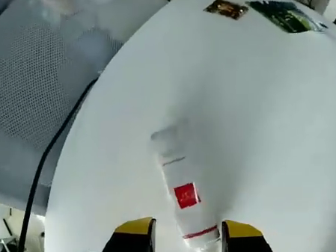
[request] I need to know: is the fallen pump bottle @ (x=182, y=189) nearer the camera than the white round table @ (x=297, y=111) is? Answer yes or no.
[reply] yes
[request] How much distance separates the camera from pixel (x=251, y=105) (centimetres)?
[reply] Somewhere near 14.1 centimetres.
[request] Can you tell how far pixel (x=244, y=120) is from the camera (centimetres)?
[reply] Around 13.7 centimetres.
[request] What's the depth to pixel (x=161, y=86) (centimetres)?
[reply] Pixel (x=161, y=86) sits about 16.9 centimetres away.
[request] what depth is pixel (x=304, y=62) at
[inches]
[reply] It's roughly 5.7 inches from the lens.
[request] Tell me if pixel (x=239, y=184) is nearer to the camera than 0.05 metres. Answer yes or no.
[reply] no
